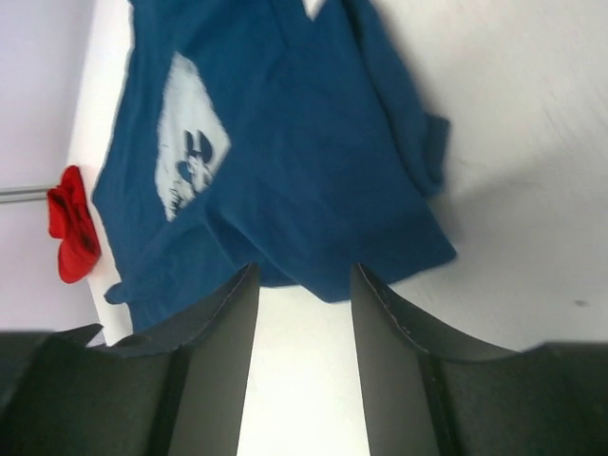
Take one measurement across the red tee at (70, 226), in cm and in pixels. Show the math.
Real span ≈ 19.7 cm
Edge pixels: (60, 181), (83, 276)
Span in pixels = √((83 − 60)² + (276 − 181)²) = 98 px
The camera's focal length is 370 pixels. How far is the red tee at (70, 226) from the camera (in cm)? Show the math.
Depth = focal length × real span ÷ span in pixels = 370 × 19.7 ÷ 98 = 74.4 cm
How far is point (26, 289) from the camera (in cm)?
80.1
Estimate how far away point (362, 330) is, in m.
0.121
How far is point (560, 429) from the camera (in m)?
0.033
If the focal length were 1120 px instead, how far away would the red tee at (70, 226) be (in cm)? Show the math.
Depth = focal length × real span ÷ span in pixels = 1120 × 19.7 ÷ 98 = 225.1 cm
